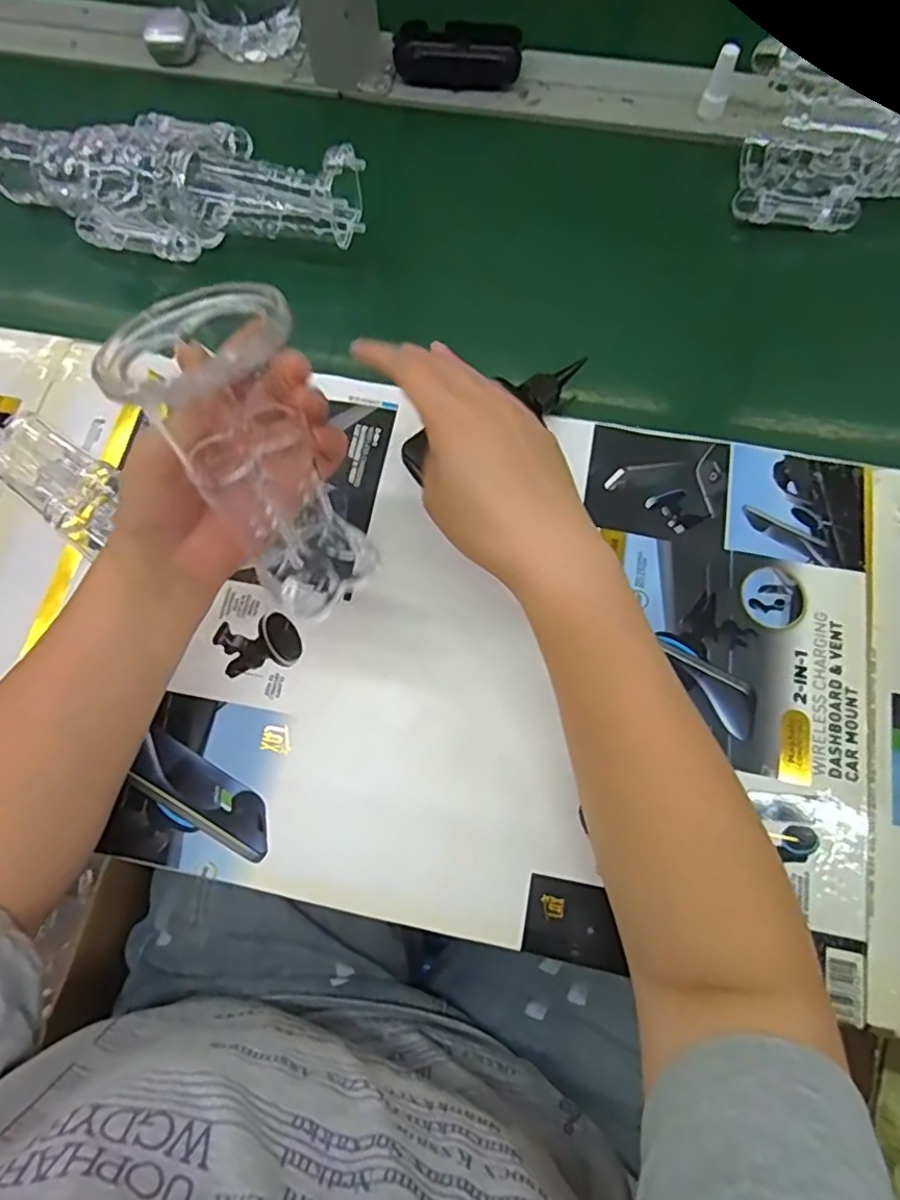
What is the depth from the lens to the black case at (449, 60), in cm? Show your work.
Edge pixels: (392, 53), (522, 58)
Real span across the view ≈ 11.5 cm
Span in the image = √((522 − 392)² + (58 − 53)²) = 130 px
Focal length ≈ 640 px
Distance from the camera = focal length × real span ÷ span in the image = 640 × 11.5 ÷ 130 = 56.6 cm
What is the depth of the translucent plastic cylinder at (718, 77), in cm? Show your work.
Edge pixels: (732, 42), (707, 121)
Real span across the view ≈ 6.8 cm
Span in the image = √((732 − 707)² + (121 − 42)²) = 83 px
Distance from the camera = focal length × real span ÷ span in the image = 640 × 6.8 ÷ 83 = 52.4 cm
